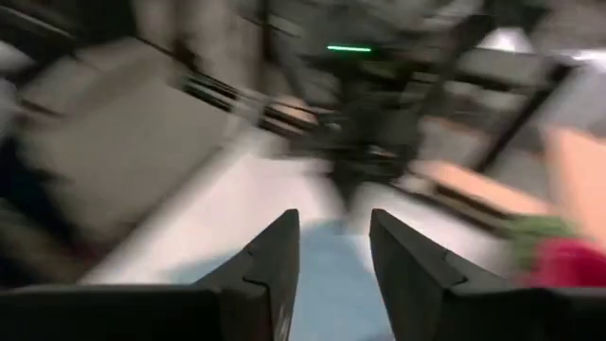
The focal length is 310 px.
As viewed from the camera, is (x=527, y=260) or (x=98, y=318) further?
(x=527, y=260)

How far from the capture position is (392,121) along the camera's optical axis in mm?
350

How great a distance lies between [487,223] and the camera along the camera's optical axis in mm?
708

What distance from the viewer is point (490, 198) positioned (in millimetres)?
753

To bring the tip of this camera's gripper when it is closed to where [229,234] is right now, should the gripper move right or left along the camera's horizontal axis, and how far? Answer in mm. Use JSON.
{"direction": "left", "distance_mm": 158}

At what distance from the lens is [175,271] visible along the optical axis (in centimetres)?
53.2

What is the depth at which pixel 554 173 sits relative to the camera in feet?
2.66

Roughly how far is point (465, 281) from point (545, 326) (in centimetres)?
1.9

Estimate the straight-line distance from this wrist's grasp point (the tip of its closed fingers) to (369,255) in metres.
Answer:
0.54

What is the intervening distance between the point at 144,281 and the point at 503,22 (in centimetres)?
66.2

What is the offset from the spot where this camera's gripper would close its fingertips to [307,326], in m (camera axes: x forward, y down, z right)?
(0.395, 0.237, -0.007)

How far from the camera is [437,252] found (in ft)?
0.24

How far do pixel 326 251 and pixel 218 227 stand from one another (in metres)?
0.22

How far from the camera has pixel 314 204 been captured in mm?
683

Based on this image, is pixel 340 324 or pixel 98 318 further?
pixel 340 324

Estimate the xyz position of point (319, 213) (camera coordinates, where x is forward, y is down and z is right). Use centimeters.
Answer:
(66.6, 9.0, 3.2)

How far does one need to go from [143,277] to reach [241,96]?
55.9 centimetres

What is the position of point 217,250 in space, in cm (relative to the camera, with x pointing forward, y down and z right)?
(57.2, 14.7, -16.4)

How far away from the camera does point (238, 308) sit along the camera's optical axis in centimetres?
5.6

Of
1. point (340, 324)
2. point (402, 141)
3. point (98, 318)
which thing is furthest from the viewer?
point (340, 324)

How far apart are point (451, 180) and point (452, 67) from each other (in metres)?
0.51

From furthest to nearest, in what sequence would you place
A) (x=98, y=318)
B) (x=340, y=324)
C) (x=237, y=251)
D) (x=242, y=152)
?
(x=242, y=152)
(x=340, y=324)
(x=237, y=251)
(x=98, y=318)

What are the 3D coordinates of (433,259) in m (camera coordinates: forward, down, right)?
(0.074, 0.021, 0.031)

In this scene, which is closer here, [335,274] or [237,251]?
[237,251]

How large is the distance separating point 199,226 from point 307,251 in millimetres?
218

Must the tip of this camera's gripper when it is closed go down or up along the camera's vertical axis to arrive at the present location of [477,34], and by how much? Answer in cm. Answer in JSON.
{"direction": "up", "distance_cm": 18.8}

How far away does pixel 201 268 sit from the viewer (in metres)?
0.54
